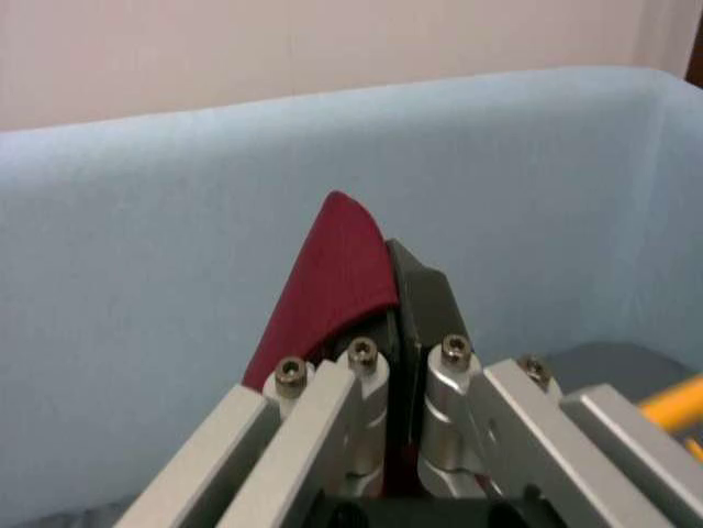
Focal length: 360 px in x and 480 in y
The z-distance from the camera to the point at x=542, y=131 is 0.568 metres.
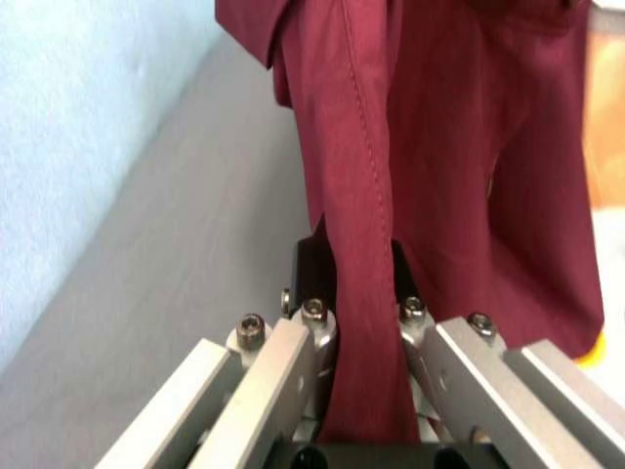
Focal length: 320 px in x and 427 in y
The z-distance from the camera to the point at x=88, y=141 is 0.434 metres.
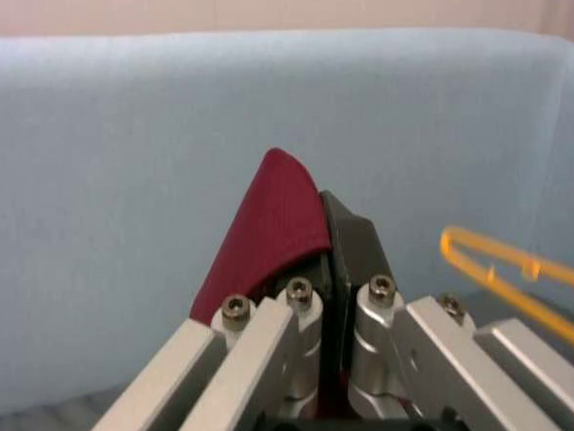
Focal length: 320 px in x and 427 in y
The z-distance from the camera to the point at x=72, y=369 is 0.486 metres.
